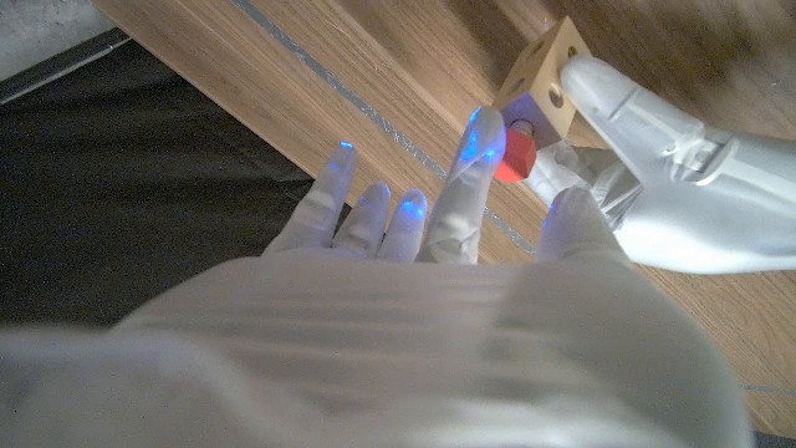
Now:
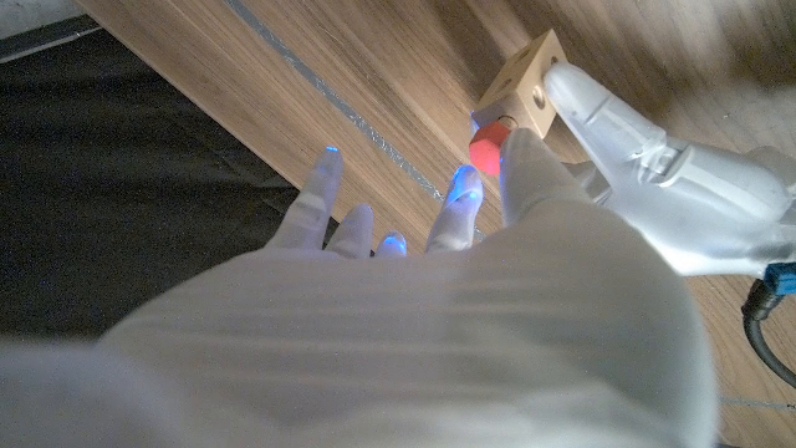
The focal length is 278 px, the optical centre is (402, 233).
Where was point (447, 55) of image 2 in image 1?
[455, 39]
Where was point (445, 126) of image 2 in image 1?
[457, 112]
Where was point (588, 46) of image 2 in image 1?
[609, 18]
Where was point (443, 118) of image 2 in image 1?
[454, 105]
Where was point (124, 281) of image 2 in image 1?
[166, 275]
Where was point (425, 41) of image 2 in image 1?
[432, 26]
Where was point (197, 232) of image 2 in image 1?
[226, 227]
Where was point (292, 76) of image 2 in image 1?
[304, 71]
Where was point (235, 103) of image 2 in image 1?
[253, 102]
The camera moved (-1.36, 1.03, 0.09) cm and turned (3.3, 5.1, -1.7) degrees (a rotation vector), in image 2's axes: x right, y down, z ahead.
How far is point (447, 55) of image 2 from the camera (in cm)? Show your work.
Same point in image 1: (455, 39)
Lens distortion: small, but non-square pixels can throw off triangulation
Estimated depth ≈ 28.0 cm
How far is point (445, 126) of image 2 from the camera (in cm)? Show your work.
Same point in image 1: (457, 112)
Lens distortion: small, but non-square pixels can throw off triangulation
Estimated depth ≈ 33.7 cm
